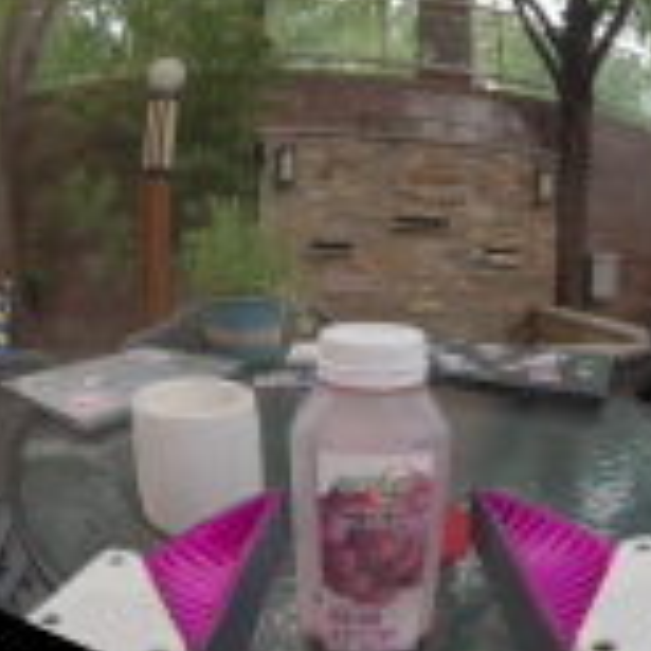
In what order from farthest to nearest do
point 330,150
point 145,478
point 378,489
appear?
point 330,150 > point 145,478 > point 378,489

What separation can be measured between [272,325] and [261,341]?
3.4cm

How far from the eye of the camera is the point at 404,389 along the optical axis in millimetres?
173

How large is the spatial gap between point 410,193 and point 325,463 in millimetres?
3337

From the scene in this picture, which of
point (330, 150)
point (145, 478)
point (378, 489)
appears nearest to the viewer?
point (378, 489)

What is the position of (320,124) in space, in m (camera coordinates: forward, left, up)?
(3.158, 0.069, 1.461)

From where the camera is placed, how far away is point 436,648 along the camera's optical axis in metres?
0.18

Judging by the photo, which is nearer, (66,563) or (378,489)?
(378,489)

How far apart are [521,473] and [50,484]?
422 mm

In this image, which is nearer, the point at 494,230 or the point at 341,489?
the point at 341,489

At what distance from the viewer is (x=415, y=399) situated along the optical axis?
0.17 meters

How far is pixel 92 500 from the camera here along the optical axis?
12.56 inches

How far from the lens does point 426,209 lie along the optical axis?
330.7cm

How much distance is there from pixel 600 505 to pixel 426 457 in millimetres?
238

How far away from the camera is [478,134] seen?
3.24 m

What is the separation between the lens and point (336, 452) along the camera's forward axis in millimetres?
168

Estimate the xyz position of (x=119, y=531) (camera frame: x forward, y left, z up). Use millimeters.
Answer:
(282, 151, -146)

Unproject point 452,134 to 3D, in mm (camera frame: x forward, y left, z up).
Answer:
(3228, -942, 1459)

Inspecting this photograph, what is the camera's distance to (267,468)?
1.366ft

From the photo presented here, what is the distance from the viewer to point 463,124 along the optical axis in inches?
126.69

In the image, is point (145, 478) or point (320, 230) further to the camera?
point (320, 230)

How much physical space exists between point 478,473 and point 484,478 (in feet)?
0.04

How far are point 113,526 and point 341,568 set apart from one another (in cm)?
20.3
